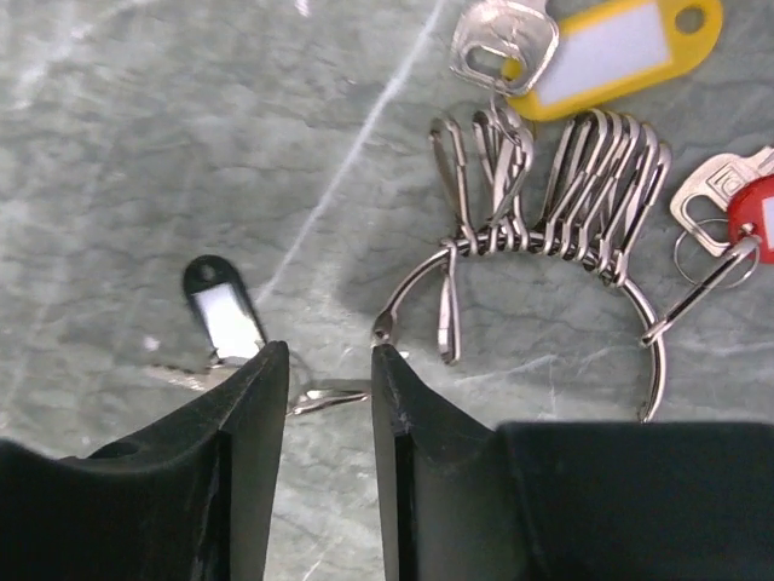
Based on this photo, does the small silver key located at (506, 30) appear right of the end effector?
(a) No
(b) Yes
(b)
To get the yellow tag over to the small silver key, would it have to go right or left in the image?
(a) left
(b) right
(a)
Moving forward 1.2 inches, would the gripper's fingertips go farther than the small silver key?
(a) Yes
(b) No
(b)
